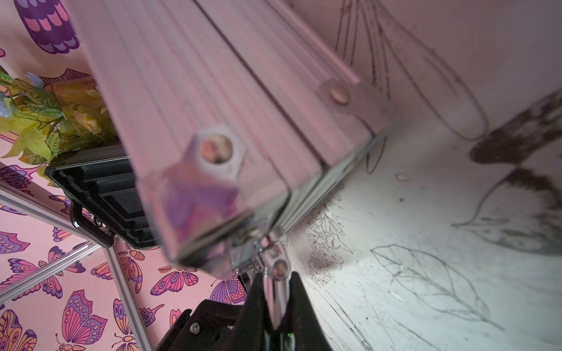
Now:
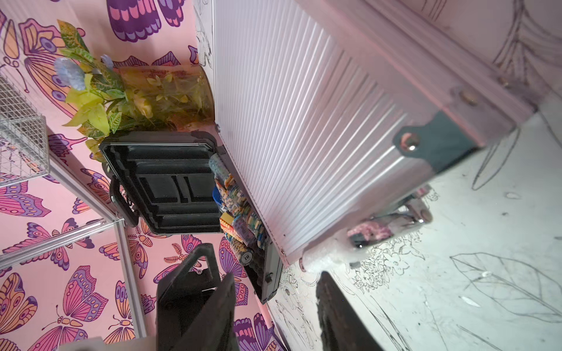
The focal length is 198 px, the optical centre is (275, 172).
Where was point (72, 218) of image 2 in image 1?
[56, 246]
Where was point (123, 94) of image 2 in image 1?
[60, 113]
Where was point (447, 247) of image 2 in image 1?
[366, 239]
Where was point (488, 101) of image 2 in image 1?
moved
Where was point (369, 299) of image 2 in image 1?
[326, 294]
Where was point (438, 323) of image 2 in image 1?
[380, 318]
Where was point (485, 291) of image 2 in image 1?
[407, 286]
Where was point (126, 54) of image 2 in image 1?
[61, 67]
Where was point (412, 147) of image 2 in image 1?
moved
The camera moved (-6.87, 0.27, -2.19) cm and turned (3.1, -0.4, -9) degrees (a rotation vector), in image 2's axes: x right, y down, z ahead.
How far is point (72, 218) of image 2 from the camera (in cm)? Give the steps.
Same point in image 1: (56, 246)
Lens distortion: small
Corrected for the turn = (56, 246) rotated by (-3.1, 0.4, 9) degrees = (46, 222)
Disparity in x = 46 - 72 = -26 px
Pixels from centre = 46 - 275 = -229 px
Depth = (focal length * move right - pixels from centre * move ahead) / disparity = (198 * (-6.87) - (-229) * (-2.19)) / (-26) = (-1360.26 - 501.51) / (-26) = -1861.77 / (-26) = 71.6 cm
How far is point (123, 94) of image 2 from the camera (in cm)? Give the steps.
Same point in image 1: (60, 113)
Lens distortion: small, but non-square pixels can throw off triangulation
Depth ≈ 39.0 cm
